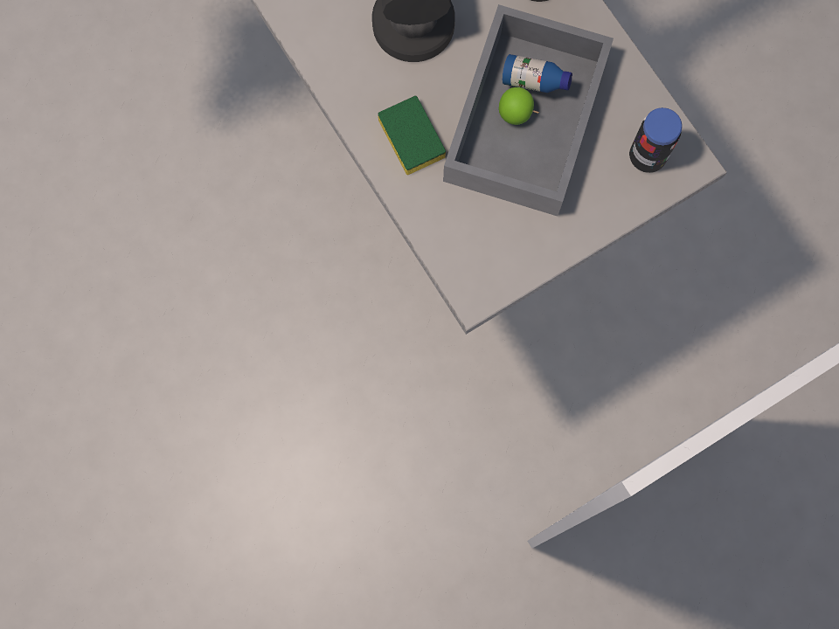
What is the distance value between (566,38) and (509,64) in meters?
0.113

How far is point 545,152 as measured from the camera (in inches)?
81.12

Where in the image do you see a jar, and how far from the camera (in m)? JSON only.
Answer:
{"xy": [655, 140], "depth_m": 1.923}

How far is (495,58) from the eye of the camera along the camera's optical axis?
6.891 feet

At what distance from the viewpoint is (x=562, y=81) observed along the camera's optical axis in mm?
2013

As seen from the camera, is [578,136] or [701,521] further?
[701,521]

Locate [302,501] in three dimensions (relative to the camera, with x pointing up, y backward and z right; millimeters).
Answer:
(-429, -2817, -268)

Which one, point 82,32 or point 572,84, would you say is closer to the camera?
point 572,84

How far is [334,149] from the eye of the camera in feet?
9.898

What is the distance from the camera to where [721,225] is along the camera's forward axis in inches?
116.94

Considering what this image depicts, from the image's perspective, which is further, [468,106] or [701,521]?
[701,521]

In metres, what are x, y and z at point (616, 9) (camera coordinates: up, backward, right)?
(0.774, -3.104, 0.500)

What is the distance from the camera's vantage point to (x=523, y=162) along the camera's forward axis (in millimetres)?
2056

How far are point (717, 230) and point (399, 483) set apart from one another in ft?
3.217

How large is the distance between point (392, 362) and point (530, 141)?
0.955 meters

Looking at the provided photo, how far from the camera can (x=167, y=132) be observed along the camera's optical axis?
119.21 inches

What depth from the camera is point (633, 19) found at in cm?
309.7

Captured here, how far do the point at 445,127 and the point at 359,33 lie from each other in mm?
228
